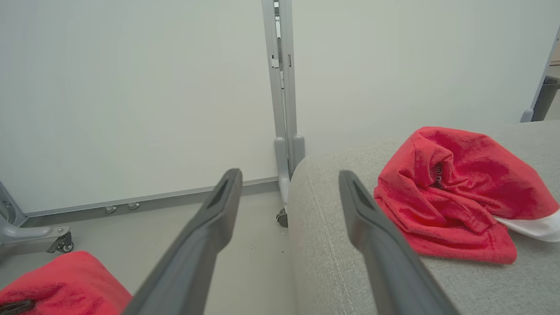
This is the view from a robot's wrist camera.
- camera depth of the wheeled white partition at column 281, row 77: 29.6 inches
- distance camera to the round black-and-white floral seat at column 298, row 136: no round black-and-white floral seat in view
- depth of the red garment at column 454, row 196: 9.9 inches
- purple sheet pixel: not in the image
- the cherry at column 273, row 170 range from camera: not in frame
